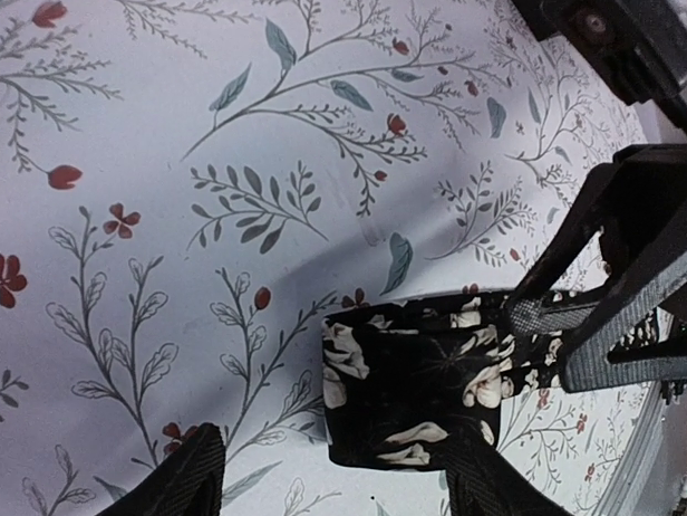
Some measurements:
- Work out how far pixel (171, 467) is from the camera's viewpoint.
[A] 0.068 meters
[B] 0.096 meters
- A
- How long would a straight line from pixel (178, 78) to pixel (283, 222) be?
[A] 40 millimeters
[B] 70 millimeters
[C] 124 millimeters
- B
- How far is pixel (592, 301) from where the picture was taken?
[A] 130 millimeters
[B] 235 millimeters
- A
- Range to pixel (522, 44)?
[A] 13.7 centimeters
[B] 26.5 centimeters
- B
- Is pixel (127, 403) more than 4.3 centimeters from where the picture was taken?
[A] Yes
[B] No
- A
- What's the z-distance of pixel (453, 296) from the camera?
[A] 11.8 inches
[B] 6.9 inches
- B
